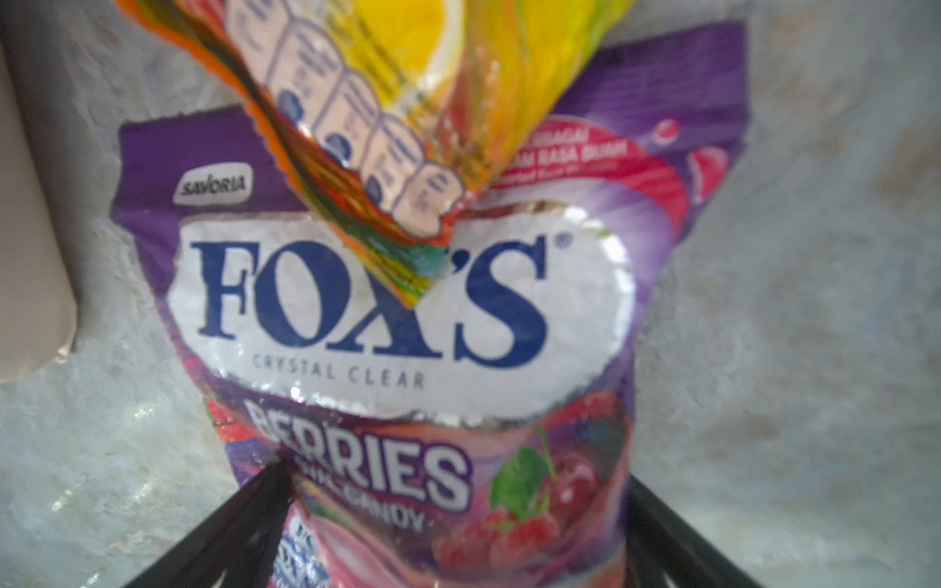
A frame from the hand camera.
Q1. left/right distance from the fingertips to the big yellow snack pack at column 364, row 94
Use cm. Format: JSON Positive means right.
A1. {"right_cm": -1.0}

